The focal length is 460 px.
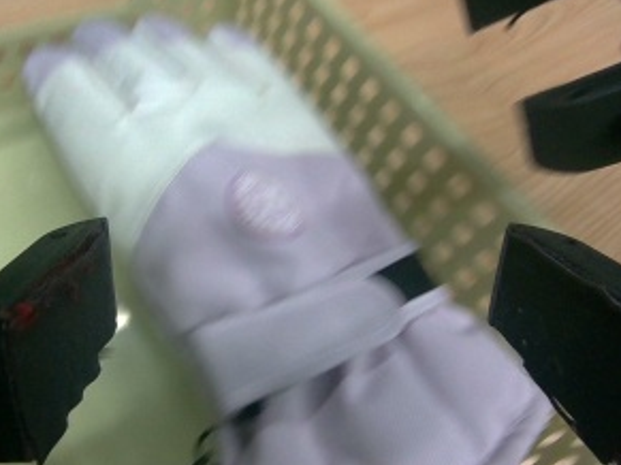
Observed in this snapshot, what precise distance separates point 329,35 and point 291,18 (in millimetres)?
30

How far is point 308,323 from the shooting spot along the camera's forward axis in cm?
14.6

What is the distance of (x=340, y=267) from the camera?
0.164 metres

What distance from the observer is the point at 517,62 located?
37.8cm

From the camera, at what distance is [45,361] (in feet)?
0.214

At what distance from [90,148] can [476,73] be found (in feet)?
0.966

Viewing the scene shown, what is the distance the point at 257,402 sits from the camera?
5.20 inches

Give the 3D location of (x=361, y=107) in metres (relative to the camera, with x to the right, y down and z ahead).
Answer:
(0.023, -0.058, 0.220)

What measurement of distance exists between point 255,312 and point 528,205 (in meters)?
0.111

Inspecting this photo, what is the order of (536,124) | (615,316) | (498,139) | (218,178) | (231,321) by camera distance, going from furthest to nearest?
(498,139) → (218,178) → (231,321) → (536,124) → (615,316)

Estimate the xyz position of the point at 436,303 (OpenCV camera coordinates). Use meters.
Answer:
(0.044, 0.025, 0.169)

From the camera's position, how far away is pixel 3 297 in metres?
0.060

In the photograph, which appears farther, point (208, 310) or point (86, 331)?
point (208, 310)

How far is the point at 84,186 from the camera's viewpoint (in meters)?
0.168

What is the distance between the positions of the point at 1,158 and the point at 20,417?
0.214m

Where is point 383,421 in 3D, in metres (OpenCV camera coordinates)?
(0.021, 0.055, 0.137)

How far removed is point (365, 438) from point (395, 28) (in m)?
0.322

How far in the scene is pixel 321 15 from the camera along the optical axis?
219mm

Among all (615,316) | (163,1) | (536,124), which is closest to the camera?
(615,316)

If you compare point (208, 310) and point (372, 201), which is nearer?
point (208, 310)

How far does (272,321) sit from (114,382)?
0.295 ft

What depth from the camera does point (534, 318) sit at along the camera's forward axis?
88mm

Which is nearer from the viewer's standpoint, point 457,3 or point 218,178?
point 218,178
